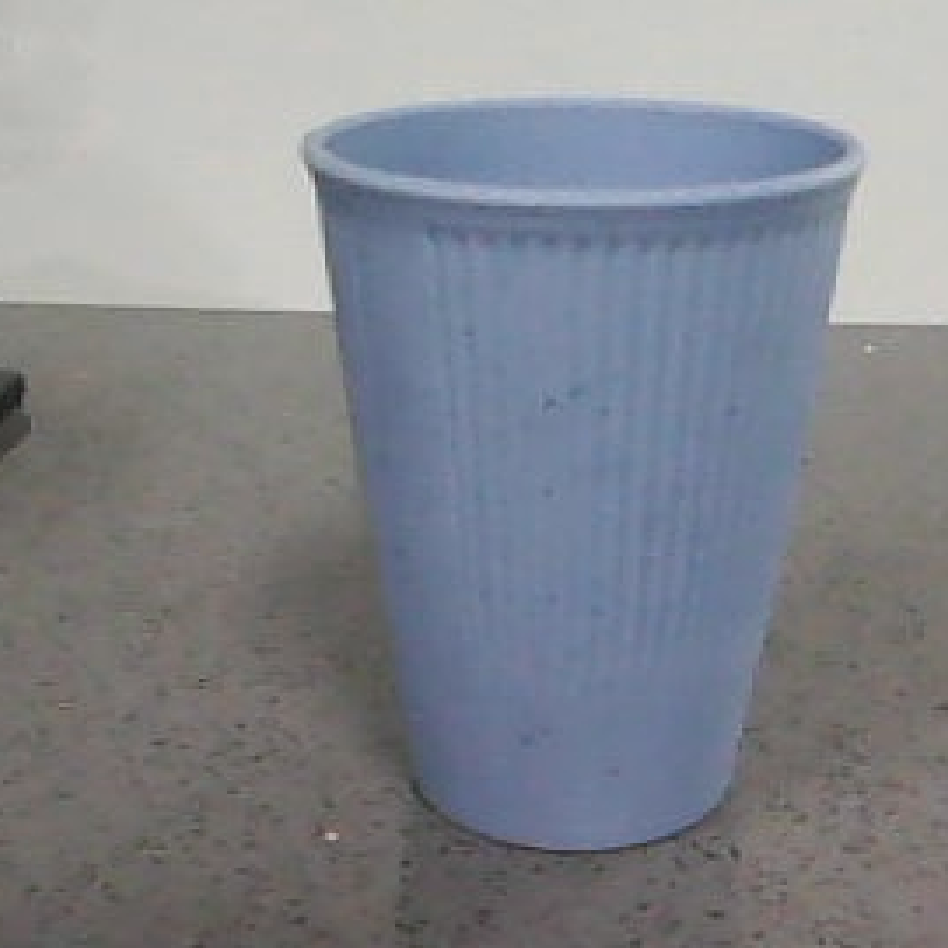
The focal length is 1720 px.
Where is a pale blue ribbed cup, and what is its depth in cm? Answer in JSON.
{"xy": [578, 285], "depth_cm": 22.5}
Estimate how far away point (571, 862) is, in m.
0.277
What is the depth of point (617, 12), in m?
0.524
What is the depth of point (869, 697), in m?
0.330
